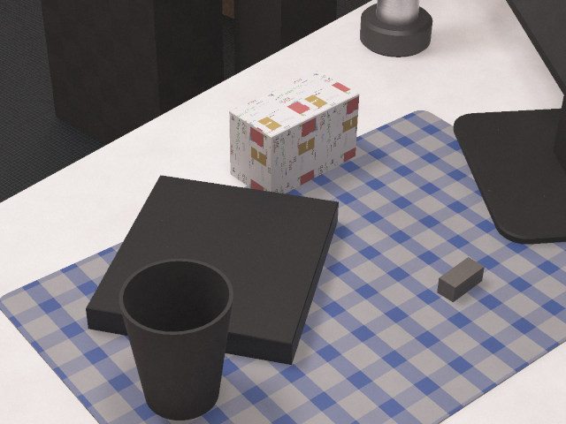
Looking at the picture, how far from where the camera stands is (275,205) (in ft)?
3.44

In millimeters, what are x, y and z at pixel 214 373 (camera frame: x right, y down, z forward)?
(-52, 123, 846)

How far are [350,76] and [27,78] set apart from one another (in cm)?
170.1

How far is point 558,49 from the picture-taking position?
109.1 cm

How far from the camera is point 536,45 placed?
3.792 ft

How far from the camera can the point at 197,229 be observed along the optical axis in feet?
3.34

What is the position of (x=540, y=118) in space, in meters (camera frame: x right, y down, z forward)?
(0.279, -0.101, 1.203)

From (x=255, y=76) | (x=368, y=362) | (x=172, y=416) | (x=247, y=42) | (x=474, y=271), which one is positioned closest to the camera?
(x=172, y=416)

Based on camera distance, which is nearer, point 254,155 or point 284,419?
point 284,419

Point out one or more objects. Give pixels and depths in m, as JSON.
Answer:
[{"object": "cup", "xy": [178, 356], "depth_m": 0.810}]

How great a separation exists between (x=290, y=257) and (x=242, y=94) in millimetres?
327

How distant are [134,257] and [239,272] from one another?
0.311 feet

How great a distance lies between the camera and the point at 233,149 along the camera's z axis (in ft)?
3.62

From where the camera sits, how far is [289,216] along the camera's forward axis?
3.391 feet

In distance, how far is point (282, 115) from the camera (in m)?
1.08

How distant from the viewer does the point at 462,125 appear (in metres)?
1.19

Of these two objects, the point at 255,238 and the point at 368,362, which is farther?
the point at 255,238

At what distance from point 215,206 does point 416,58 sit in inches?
15.86
